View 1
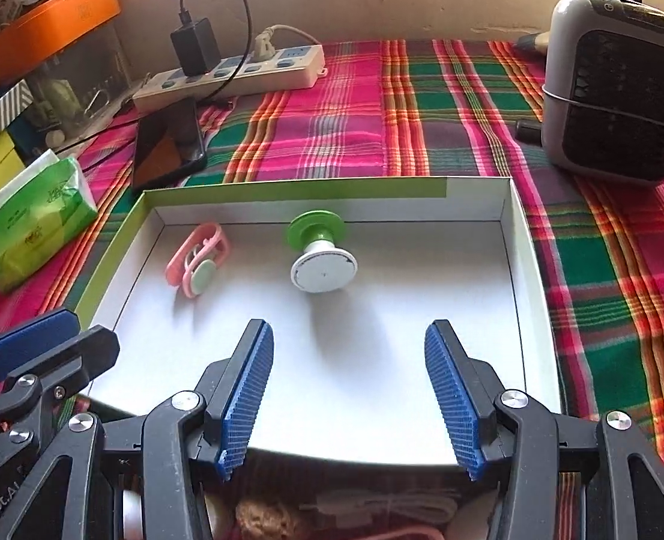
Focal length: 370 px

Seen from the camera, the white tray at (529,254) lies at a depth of 16 cm.
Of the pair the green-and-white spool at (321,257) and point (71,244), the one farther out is point (71,244).
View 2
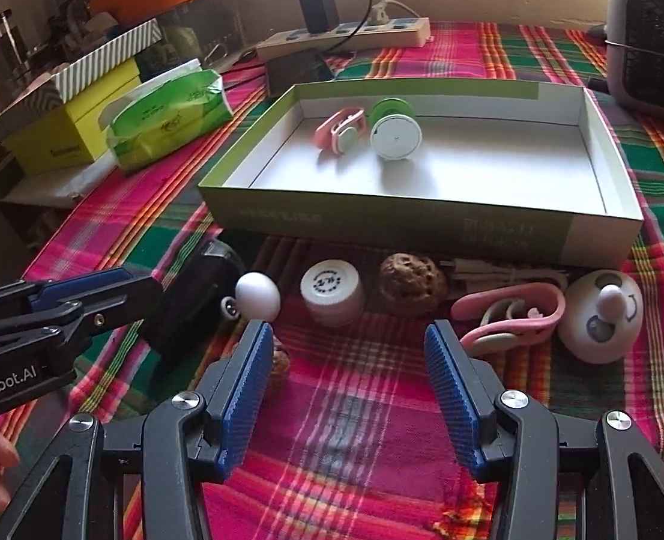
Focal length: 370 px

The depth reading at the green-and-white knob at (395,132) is 22 cm.
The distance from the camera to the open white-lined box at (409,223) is 17 cm.
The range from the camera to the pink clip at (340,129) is 25 cm.
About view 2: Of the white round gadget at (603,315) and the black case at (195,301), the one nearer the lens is the white round gadget.
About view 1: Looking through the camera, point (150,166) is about 30 cm away.
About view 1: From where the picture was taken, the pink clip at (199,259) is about 21 cm away.
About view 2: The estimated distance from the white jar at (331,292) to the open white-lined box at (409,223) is 5 cm.
